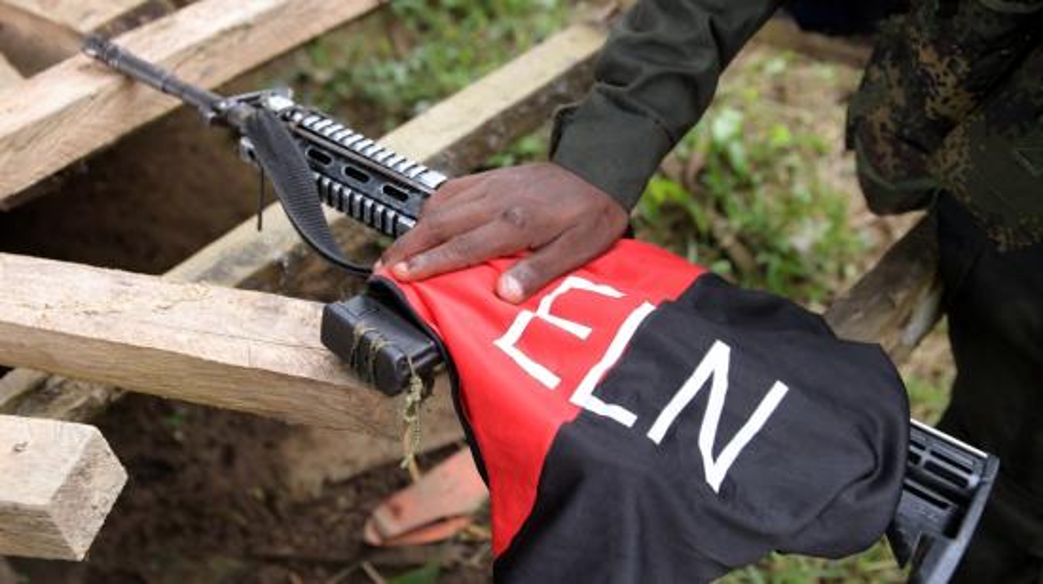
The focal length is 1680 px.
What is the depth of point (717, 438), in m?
1.262
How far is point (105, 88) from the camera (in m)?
1.571
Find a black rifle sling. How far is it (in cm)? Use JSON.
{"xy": [294, 186], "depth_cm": 139.8}
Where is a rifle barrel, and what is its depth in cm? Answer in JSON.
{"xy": [152, 74], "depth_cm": 156.3}
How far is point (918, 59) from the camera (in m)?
1.495
